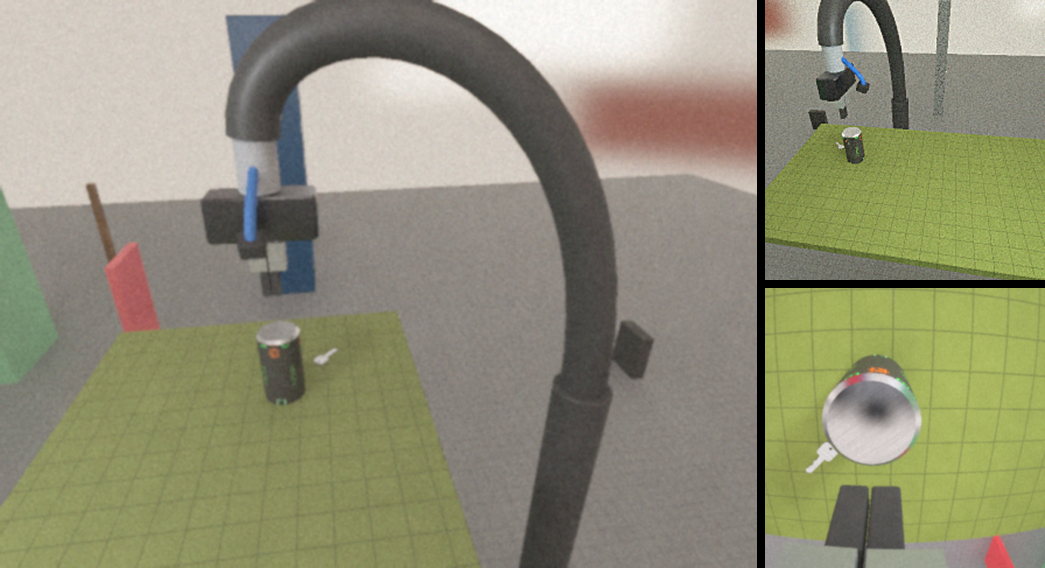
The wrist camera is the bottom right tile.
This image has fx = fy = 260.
the key side relative to gripper (left/right) = Left.
approach-axis distance from fingertips to the key = 0.174 m.
